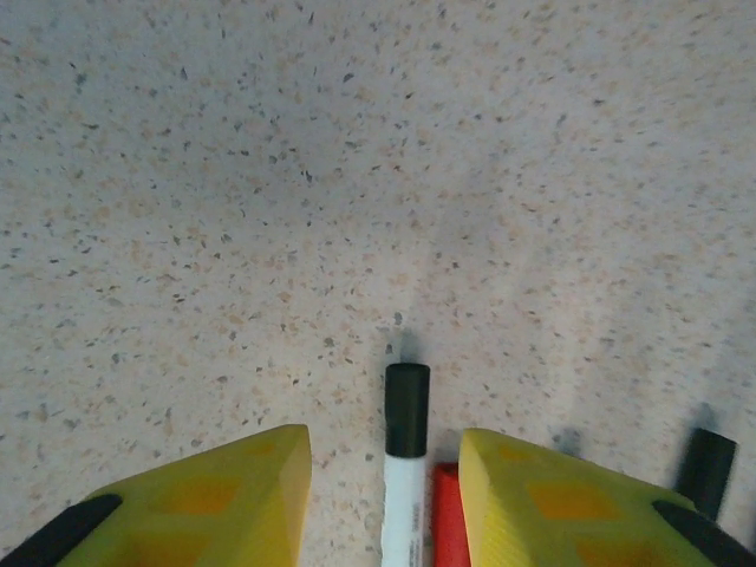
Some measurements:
Cropping slivers off the image's upper edge, which object is lost sooner, the red cap @ (445, 517) or the black pen cap @ (408, 409)?
[A] the red cap [B] the black pen cap
=> B
If you index the photo as a matrix with rows counted from the top, does the black pen cap @ (408, 409) sit in an earlier row than the red cap @ (445, 517)?
[A] no [B] yes
=> B
